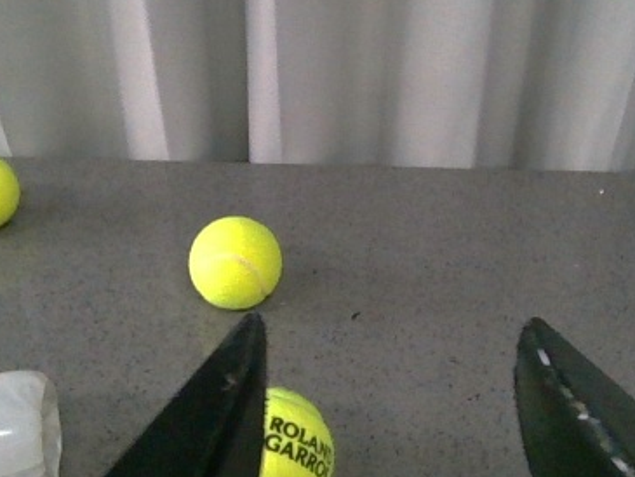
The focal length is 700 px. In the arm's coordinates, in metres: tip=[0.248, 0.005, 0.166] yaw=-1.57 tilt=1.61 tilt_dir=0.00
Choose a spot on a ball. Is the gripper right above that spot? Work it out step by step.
Ball: at (235, 253)
Spot straight below the gripper: below the picture
Error right in the picture ≈ -0.075 m
Error up in the picture ≈ 0.328 m
Picture right, in the arm's axes = (cos(yaw), sin(yaw)) = (cos(-1.57), sin(-1.57)) = (0.001, -1.000)
Picture up, in the arm's axes = (-sin(yaw), cos(yaw)) = (1.000, 0.001)
Move = error right × picture right + error up × picture up = -0.075 × (0.001, -1.000) + 0.328 × (1.000, 0.001) = (0.328, 0.075) m
Target = tip + move = (0.248, 0.005) + (0.328, 0.075) = (0.576, 0.080) m
Distance to move = √(0.328² + 0.075²) = 0.336 m
Lined up (within 0.02 m)? 0.336 ≥ 0.02, so no
